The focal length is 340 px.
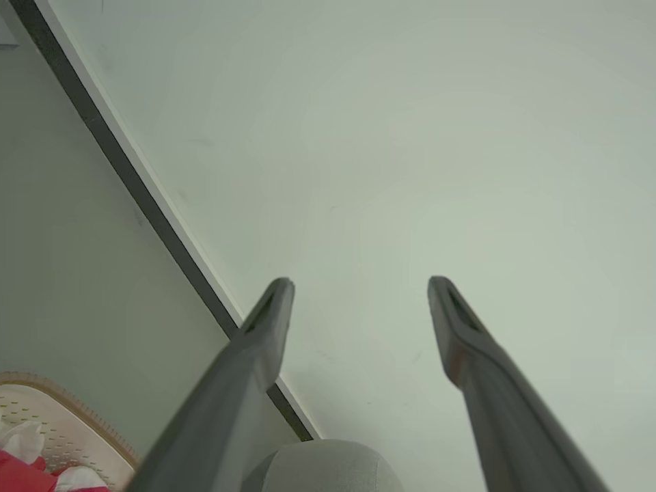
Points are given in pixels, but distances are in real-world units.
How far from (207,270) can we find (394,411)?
0.62 m

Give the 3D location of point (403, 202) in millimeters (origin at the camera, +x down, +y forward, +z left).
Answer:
(-84, 641, -147)

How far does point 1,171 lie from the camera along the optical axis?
0.50 meters

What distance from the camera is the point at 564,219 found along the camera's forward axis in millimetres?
607

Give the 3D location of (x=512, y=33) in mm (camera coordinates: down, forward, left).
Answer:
(-333, 501, -287)

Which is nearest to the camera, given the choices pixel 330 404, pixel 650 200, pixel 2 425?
pixel 2 425

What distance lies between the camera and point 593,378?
2.474ft

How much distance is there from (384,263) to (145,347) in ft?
1.60

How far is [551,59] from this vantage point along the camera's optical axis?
0.51 meters

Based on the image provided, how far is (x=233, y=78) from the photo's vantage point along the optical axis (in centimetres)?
58.9

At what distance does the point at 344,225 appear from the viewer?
67.7cm

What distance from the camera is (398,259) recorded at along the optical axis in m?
0.69

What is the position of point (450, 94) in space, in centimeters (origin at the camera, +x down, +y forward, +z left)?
(-25.4, 55.1, -20.6)

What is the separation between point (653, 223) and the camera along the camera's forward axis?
580 mm

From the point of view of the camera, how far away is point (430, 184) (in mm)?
618

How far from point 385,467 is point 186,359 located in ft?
1.51

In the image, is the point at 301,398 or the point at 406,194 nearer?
the point at 406,194

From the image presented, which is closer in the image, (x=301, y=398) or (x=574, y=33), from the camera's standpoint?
(x=574, y=33)

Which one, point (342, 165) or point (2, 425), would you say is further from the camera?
point (342, 165)

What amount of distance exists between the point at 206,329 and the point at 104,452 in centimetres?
40.5

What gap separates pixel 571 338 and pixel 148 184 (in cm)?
97.9

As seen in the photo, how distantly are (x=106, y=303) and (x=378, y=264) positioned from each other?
50.4 cm

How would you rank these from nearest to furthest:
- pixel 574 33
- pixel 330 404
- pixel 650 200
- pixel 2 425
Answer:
pixel 2 425, pixel 574 33, pixel 650 200, pixel 330 404
